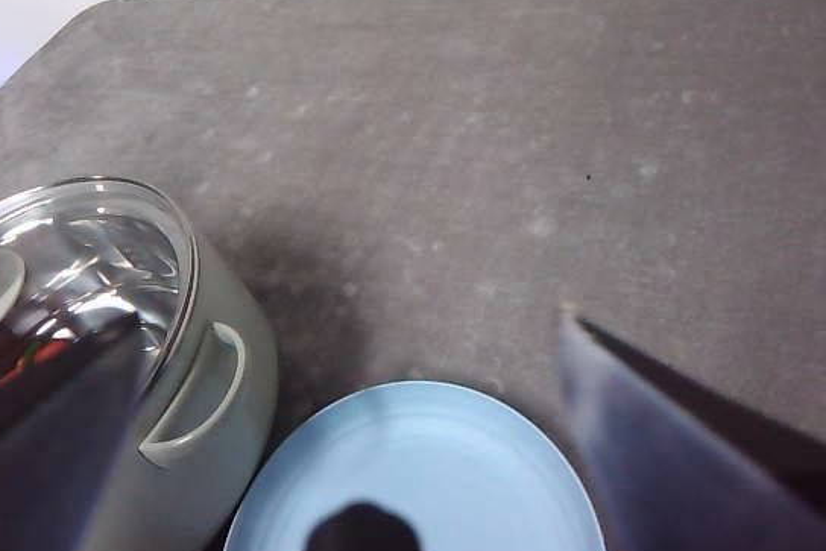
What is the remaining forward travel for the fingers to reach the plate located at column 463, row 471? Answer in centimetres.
Roughly 19 centimeters.
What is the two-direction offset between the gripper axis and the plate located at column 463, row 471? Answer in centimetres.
6 centimeters to the right, then 21 centimeters down.
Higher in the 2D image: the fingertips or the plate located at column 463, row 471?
The fingertips.
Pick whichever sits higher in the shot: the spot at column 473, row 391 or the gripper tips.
The gripper tips.
